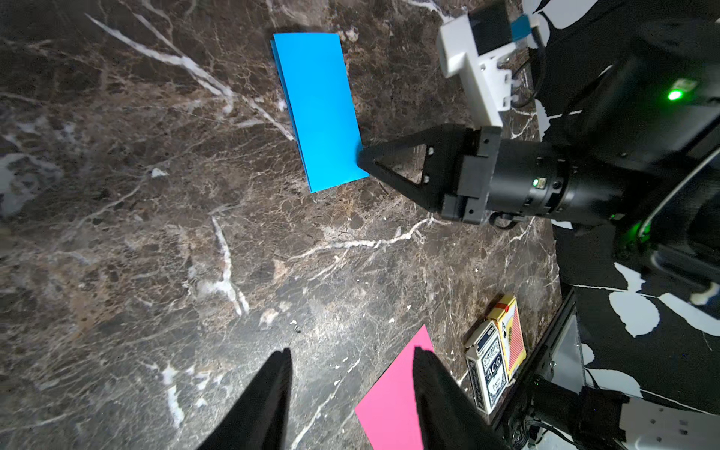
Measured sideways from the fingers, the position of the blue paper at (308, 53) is 0.037 m left.
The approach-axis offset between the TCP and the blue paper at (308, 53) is 0.180 m.
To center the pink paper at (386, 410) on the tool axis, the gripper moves 0.035 m right and 0.202 m down.
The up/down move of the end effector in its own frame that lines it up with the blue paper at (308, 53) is 0.107 m up.
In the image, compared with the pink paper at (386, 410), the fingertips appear higher.
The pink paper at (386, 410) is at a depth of 0.267 m.
